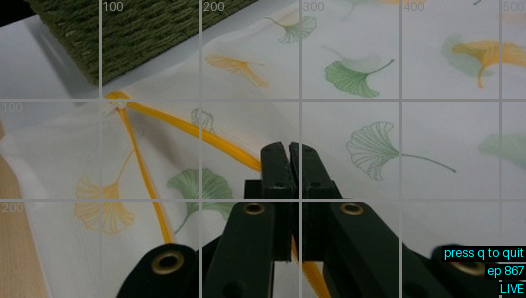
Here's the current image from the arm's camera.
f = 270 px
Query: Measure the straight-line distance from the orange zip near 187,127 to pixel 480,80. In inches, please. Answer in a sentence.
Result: The estimated distance from pixel 480,80 to the orange zip near 187,127 is 8.9 inches.
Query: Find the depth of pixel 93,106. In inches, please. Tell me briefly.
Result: The photo places pixel 93,106 at a depth of 10.0 inches.
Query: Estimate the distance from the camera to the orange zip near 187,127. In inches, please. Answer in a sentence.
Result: From the viewpoint of this photo, the orange zip near 187,127 is 8.4 inches away.
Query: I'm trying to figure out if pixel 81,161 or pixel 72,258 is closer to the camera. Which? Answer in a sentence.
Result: Between pixel 81,161 and pixel 72,258, the one that comes first in depth is pixel 72,258.
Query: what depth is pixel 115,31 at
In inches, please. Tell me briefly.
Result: Pixel 115,31 is at a depth of 10.1 inches.
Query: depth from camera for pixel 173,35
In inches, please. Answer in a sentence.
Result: The estimated depth of pixel 173,35 from the camera is 11.5 inches.
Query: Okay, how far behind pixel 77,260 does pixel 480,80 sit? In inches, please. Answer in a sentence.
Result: The depth of pixel 480,80 exceeds that of pixel 77,260 by 1.6 inches.
